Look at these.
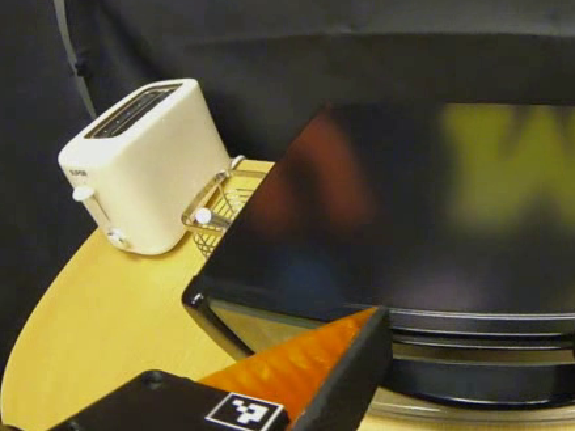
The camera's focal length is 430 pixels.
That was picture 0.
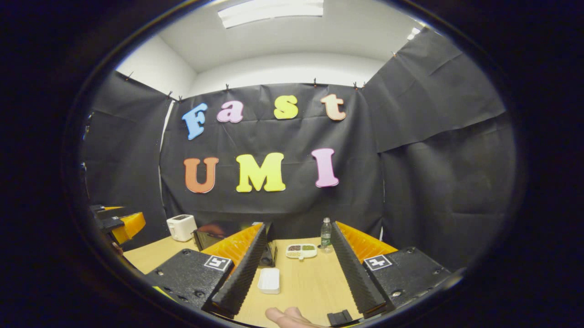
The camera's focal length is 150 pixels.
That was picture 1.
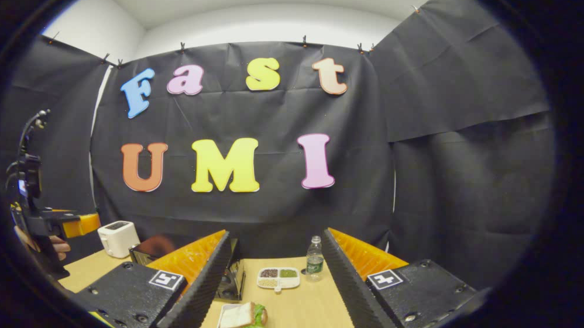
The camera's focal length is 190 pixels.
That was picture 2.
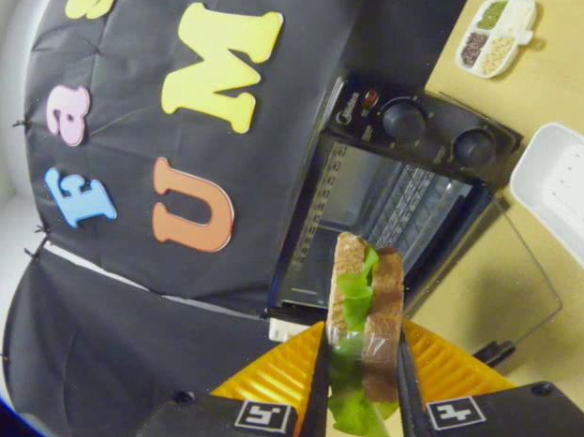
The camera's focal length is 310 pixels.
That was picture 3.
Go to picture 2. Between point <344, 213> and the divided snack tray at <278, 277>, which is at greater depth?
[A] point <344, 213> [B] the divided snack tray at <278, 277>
A
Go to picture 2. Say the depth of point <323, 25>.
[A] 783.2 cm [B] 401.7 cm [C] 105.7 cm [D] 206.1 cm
C
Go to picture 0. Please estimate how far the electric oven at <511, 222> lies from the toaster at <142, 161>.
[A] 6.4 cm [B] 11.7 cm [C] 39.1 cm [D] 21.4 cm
C
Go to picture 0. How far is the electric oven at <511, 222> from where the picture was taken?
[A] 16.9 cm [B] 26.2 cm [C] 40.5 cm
A
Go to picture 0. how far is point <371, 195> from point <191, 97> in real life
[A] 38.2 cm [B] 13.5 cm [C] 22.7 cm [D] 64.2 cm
A
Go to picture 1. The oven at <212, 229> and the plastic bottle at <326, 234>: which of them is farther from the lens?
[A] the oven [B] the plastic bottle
B
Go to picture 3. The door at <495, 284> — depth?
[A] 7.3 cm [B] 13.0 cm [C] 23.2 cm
C
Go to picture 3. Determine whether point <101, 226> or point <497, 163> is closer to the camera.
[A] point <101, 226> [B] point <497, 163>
B
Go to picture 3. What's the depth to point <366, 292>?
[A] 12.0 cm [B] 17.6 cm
A
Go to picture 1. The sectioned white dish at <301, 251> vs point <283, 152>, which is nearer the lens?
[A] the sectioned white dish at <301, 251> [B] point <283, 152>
A
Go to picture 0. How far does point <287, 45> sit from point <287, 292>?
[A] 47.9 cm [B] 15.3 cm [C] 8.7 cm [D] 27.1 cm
A
